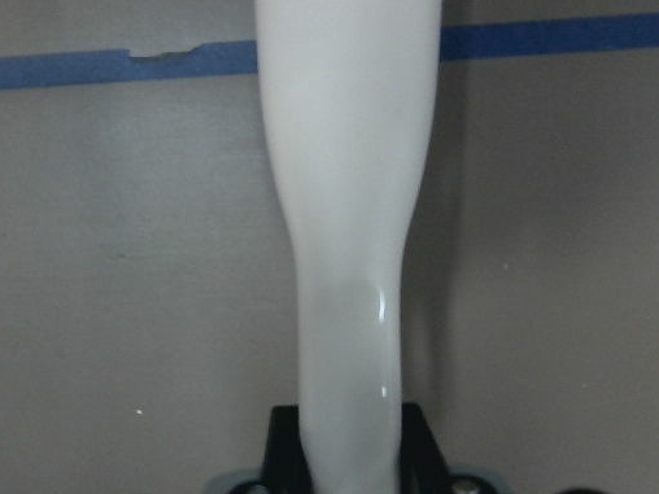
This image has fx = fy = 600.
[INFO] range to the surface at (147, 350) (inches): 8.7
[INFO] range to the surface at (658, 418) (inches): 9.2
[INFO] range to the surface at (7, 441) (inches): 9.3
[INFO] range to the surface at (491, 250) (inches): 8.1
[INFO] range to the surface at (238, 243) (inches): 8.0
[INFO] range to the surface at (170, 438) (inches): 9.3
